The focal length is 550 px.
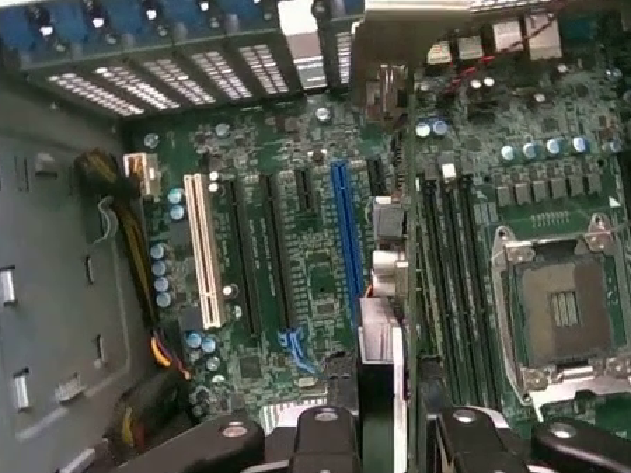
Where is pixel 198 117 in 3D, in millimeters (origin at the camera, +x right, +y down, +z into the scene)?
(-68, -69, 322)

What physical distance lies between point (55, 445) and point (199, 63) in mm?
166

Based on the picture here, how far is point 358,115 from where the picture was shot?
12.42 inches

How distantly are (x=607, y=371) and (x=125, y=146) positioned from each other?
0.995 feet

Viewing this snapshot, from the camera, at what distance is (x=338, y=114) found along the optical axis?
0.316 metres

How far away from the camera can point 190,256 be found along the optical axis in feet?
1.058

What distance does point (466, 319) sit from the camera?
0.310m

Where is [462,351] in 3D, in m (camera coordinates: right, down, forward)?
(0.083, 0.065, 0.311)

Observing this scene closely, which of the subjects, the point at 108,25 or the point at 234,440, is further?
the point at 108,25

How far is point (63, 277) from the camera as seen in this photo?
24.8 centimetres

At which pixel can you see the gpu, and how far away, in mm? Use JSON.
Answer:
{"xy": [382, 371], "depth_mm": 139}

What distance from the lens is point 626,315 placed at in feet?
1.001

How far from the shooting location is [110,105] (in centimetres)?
28.7

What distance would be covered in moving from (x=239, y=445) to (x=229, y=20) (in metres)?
0.165

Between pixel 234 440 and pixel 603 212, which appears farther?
pixel 603 212

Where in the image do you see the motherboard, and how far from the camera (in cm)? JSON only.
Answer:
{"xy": [311, 272], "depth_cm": 31.8}

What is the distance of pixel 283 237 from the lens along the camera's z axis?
318 millimetres

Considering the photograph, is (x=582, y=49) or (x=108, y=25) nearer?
(x=108, y=25)

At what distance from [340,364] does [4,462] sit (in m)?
0.130
